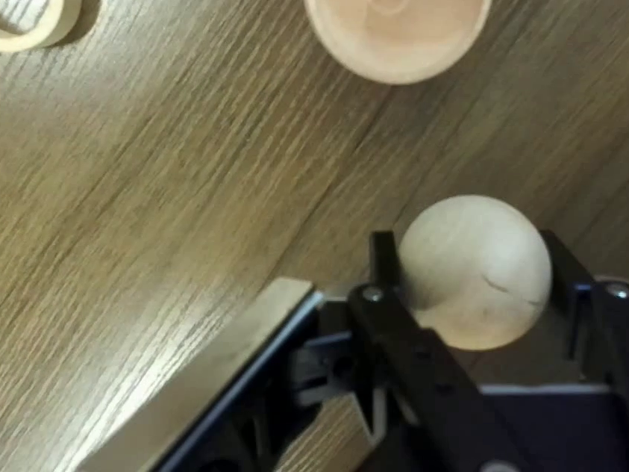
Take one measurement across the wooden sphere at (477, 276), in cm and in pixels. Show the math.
Actual size ≈ 4.2 cm
Edge pixels: (463, 195), (491, 349)
Apparent size = √((491 − 463)² + (349 − 195)²) = 157 px
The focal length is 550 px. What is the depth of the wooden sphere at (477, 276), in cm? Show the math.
Distance = focal length × actual size ÷ apparent size = 550 × 4.2 ÷ 157 = 14.7 cm
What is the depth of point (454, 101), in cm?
20.4
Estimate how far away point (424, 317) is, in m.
0.145
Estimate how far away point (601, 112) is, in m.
0.210
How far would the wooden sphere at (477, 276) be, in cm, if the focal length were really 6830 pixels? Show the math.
Distance = focal length × actual size ÷ apparent size = 6830 × 4.2 ÷ 157 = 182.7 cm
